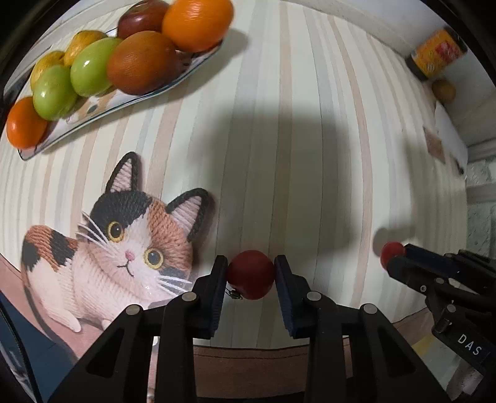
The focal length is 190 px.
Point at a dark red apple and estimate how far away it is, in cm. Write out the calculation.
Location: (250, 273)
Edges: (234, 257), (269, 290)
Size in the image = √((269 - 234)² + (290 - 257)²) = 48 px
Physical size ≈ 3.1 cm
Distance from the camera = focal length × physical size / size in the image = 190 × 3.1 / 48 = 12.3 cm
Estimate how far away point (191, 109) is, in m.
0.14
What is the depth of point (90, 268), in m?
0.12
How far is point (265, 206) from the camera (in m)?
0.14
